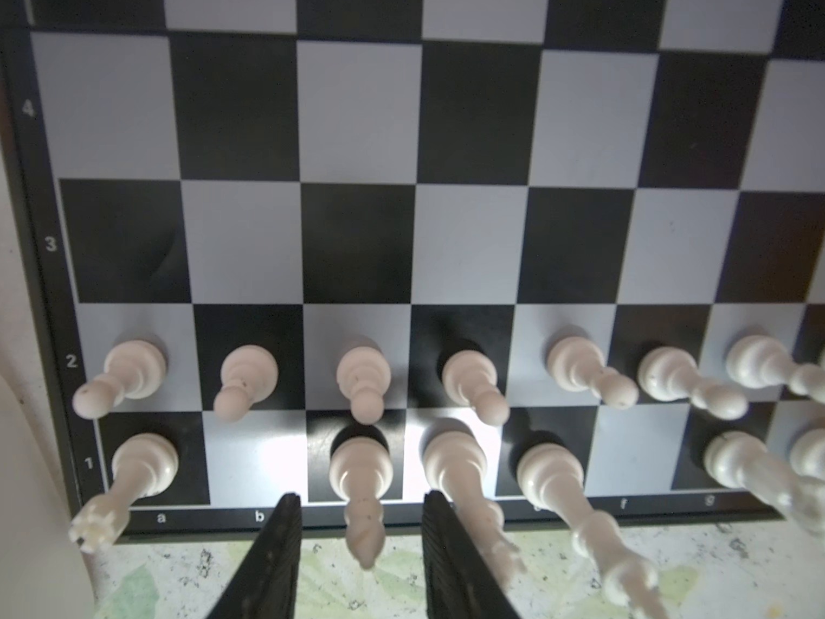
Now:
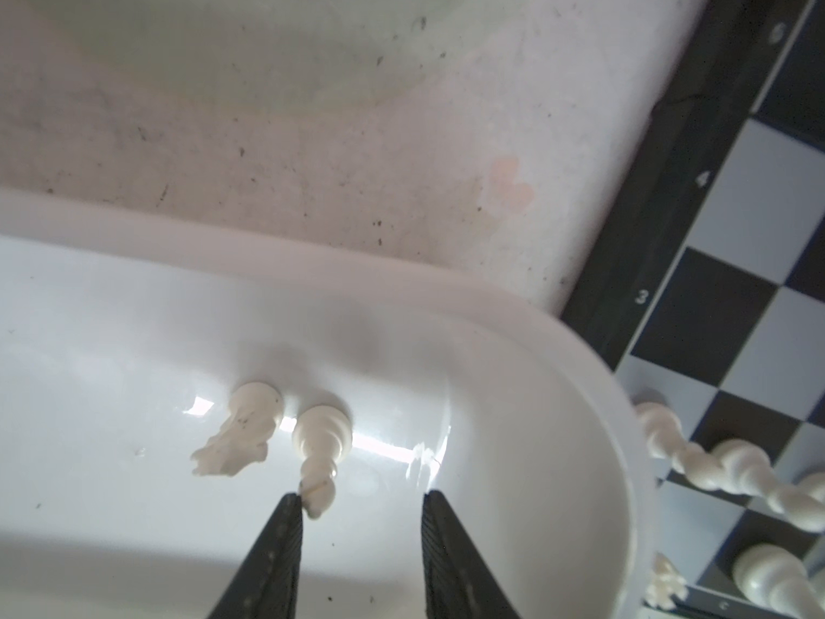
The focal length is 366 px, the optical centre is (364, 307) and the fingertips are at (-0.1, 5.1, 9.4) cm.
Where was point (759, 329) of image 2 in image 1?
[189, 230]
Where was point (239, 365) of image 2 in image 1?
out of view
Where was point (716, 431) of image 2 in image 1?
[225, 345]
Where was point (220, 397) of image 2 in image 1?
out of view
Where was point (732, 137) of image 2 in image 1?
[30, 57]
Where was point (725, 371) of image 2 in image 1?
[188, 284]
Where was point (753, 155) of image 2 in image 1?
[61, 65]
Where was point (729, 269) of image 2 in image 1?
[117, 185]
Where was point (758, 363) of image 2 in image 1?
[214, 264]
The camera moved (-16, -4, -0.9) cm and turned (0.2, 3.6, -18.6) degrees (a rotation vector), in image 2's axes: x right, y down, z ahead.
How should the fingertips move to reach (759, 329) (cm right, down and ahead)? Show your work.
In image 1: (189, 230)
Lens distortion: small
Corrected for the turn = (189, 230) rotated by (-0.2, -3.6, 18.6) degrees = (195, 172)
Parallax in x = 195 - 759 = -564 px
Pixels from centre = 195 - 364 = -169 px
Depth = (focal length × move right - pixels from centre × move ahead) / parallax = (366 × (-16) - (-169) × (-0.9)) / (-564) = (-5856 - 152.1) / (-564) = -6008.1 / (-564) = 10.7 cm
Right of the camera = (x - centre x) × depth / focal length = (759 - 364) × 10.7 / 366 = 11.5 cm
Down from the camera = (y - centre y) × depth / focal length = (329 - 307) × 10.7 / 366 = 0.6 cm
Offset = (right, down, depth) - fingertips = (11.5, 0.6, 10.7) - (-0.1, 5.1, 9.4) = (11.6, -4.5, 1.3) cm
If I closed now, would that point be between the fingertips? no
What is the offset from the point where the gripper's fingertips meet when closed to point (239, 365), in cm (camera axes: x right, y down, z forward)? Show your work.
In image 1: out of view, so can't triangulate
Depth ≈ 11.9 cm
Right of the camera = (x - centre x) × depth / focal length = (239 - 364) × 11.9 / 366 = -4.1 cm
Down from the camera = (y - centre y) × depth / focal length = (365 - 307) × 11.9 / 366 = 1.9 cm
Offset = (right, down, depth) - fingertips = (-4.1, 1.9, 11.9) - (-0.1, 5.1, 9.4) = (-4.0, -3.2, 2.5) cm
If I closed now, would that point be between the fingertips? no
